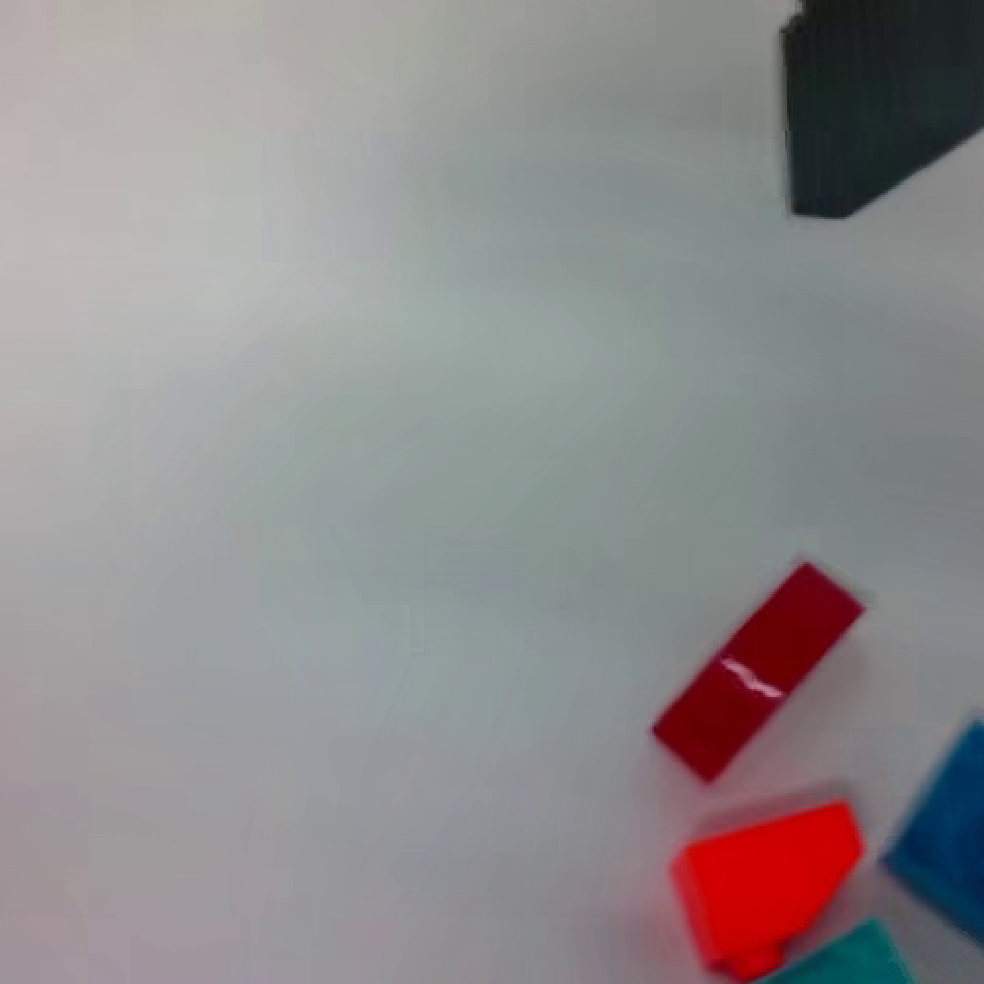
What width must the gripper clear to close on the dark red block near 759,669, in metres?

0.015 metres

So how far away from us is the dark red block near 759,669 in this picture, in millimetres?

239 millimetres

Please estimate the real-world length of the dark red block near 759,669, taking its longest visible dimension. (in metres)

0.047 metres

